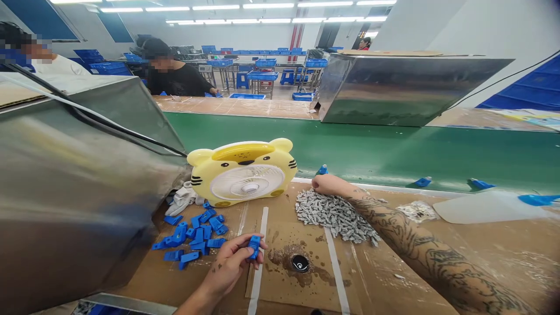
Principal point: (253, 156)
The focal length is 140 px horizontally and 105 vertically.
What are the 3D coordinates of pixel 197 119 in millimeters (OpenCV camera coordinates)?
(-438, -380, 1072)

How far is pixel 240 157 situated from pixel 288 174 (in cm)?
16.6

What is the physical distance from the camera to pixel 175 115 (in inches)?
41.96

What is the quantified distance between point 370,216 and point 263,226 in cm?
25.7

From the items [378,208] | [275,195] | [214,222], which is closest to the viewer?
[378,208]

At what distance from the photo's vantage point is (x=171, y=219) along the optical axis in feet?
1.266

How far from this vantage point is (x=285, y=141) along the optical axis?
0.277m

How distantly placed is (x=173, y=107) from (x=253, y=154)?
45.14 inches

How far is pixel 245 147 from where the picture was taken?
246 millimetres

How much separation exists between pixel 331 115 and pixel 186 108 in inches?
39.83

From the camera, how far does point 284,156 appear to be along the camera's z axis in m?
0.287

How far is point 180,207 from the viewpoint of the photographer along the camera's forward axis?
405 millimetres

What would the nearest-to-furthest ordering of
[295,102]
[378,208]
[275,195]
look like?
[378,208] → [275,195] → [295,102]

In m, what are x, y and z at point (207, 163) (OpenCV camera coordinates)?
(-0.083, 0.016, 0.251)

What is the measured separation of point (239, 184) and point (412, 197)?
591 mm

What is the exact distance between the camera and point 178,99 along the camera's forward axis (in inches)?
45.69

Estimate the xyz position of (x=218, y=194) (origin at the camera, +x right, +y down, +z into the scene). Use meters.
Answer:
(-0.087, 0.125, 0.340)

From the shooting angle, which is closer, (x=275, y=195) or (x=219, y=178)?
(x=219, y=178)

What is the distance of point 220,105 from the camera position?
1080 millimetres

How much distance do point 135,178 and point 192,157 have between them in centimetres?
14.7

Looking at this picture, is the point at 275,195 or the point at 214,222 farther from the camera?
the point at 275,195

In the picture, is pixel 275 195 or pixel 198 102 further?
pixel 198 102

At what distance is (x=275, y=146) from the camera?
26.9 cm
